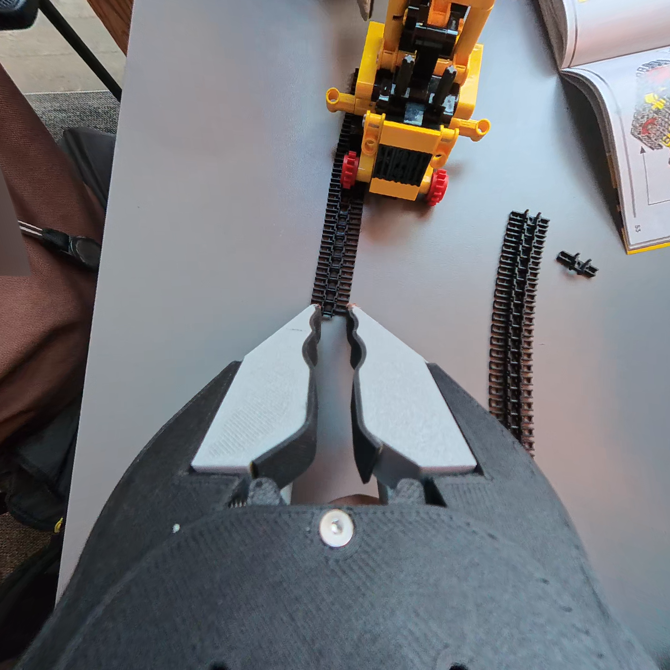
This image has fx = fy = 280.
Q1. Measure the yellow model located at (406,145) to the black track located at (337,253), straight line.
A1. around 0.061 m

Q2. Depth estimate for the black track located at (337,253), please.
A2. around 0.161 m

Q3. Compute the depth difference, the spot at pixel (376,224) minus the yellow model located at (406,145).
A3. around 0.034 m

Q4. I'm trying to tell which is farther from the camera, the spot at pixel (141,98) or the spot at pixel (251,446).
A4. the spot at pixel (141,98)

Q5. Distance of the spot at pixel (376,224) relative to the spot at pixel (141,98)?
A5. around 0.172 m

Q6. Tell me how far into the scene the spot at pixel (508,335) sits, measured from the camera.
A6. around 0.149 m

Q7. How far away from the viewer does the spot at pixel (116,393) sit?
A7. around 0.155 m

Q8. Would you say the spot at pixel (319,110) sits under 0.3 m away from the camera? Reply YES or NO.
A8. YES

